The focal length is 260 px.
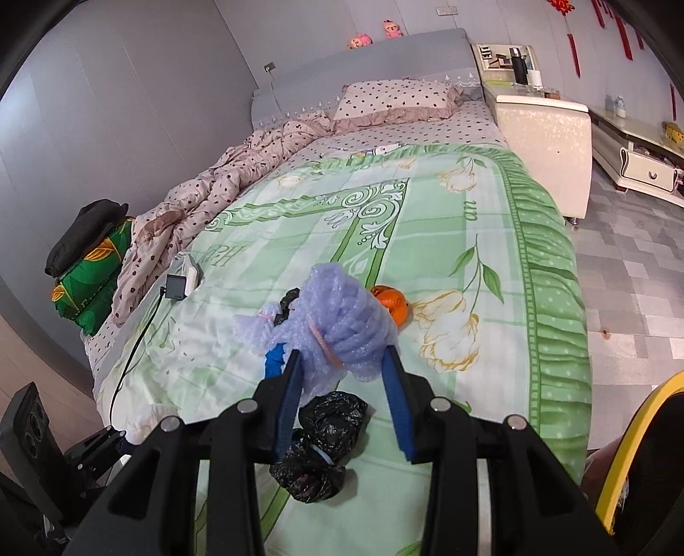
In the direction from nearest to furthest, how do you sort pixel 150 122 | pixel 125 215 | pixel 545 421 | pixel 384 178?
pixel 545 421 → pixel 384 178 → pixel 125 215 → pixel 150 122

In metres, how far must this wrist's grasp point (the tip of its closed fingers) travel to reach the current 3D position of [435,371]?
0.163

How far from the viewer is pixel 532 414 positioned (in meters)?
0.177

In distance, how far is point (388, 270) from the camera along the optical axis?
392 millimetres

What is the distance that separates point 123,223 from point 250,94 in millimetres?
1937

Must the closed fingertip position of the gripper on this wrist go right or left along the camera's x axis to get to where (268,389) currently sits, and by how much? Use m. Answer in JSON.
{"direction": "left", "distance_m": 0.029}

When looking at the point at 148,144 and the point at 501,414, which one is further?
the point at 148,144

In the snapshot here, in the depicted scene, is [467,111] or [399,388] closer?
[399,388]

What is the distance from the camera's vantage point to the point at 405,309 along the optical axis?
1.009ft

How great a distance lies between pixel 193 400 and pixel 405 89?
68.39 inches

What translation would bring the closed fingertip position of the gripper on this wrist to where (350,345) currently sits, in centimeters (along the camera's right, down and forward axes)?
(0.3, -1.3, -1.7)

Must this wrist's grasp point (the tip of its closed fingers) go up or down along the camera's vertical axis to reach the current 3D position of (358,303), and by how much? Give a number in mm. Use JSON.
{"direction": "up", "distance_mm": 31}

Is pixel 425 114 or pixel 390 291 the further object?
pixel 425 114

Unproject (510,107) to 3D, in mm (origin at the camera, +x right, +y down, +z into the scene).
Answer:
(687, -748, 702)

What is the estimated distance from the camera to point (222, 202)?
43.92 inches

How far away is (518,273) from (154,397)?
0.597 m

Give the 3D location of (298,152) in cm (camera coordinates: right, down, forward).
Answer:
(-26.3, -84.6, 142.8)

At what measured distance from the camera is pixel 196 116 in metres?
1.568

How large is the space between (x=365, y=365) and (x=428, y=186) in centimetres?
49.8

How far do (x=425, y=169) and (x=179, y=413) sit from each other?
0.714 meters

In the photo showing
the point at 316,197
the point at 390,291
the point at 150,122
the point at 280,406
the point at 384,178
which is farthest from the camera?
the point at 150,122

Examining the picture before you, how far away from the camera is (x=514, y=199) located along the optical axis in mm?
375

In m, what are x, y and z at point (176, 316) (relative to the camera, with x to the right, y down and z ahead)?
(-0.386, 0.058, 0.525)

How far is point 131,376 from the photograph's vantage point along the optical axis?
39.6 cm

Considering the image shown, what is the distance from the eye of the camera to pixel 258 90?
1.948 metres

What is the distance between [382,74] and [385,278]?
1829mm

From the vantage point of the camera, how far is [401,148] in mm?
838
